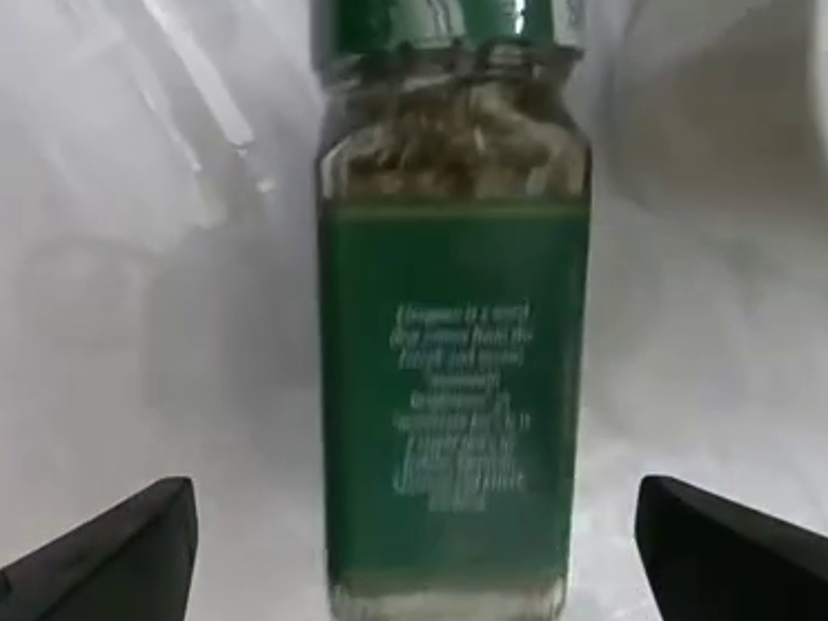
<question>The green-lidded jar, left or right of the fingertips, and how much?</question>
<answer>3 millimeters to the right.</answer>
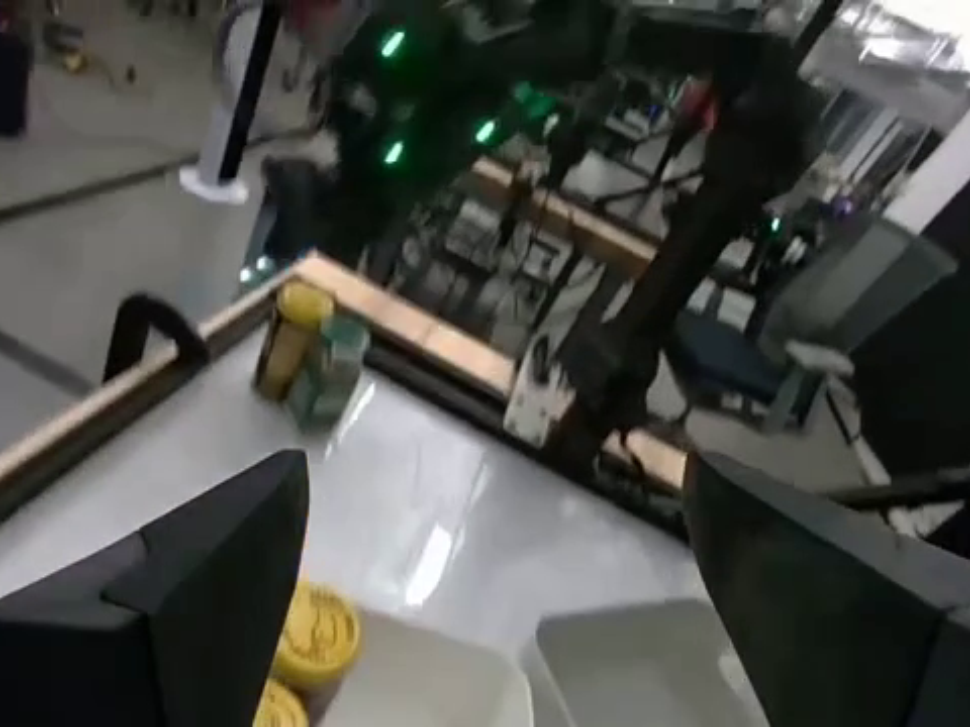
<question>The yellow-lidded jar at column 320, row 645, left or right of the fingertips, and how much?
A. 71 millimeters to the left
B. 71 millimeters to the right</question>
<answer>A</answer>
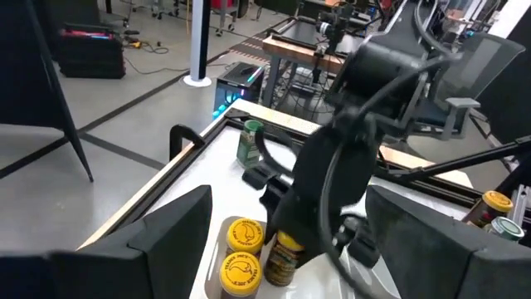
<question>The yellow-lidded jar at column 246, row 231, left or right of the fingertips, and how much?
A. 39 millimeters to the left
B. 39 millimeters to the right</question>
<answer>A</answer>
